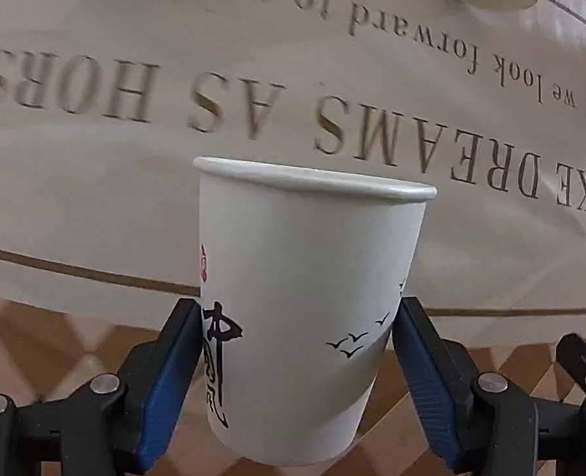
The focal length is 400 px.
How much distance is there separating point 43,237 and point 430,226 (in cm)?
20.2

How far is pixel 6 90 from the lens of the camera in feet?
0.509

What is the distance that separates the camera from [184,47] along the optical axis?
172 millimetres

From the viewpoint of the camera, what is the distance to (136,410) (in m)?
0.070

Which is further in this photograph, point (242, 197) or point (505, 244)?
point (505, 244)

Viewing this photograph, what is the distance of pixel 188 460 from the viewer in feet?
0.650

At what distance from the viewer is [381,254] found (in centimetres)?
8.6

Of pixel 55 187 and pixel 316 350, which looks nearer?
pixel 316 350

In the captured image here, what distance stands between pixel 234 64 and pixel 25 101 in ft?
0.359

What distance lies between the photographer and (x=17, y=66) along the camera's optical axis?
0.155 metres

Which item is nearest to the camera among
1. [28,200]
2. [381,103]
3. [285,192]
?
[285,192]

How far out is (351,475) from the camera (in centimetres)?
22.1

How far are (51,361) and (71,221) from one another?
0.077 m

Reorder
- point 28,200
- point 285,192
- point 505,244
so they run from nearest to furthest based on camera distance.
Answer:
point 285,192 → point 28,200 → point 505,244

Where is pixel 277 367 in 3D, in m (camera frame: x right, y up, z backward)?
(-0.004, -0.032, -0.094)

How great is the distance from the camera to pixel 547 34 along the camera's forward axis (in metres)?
0.215

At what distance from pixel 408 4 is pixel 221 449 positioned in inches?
10.73

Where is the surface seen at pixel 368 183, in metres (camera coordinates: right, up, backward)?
(0.015, 0.011, -0.077)

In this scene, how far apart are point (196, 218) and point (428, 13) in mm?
173

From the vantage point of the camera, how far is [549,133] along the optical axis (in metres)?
0.222

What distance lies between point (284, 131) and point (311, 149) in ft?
0.052

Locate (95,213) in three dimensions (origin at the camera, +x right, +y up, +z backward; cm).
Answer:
(-9.4, 1.0, -17.4)
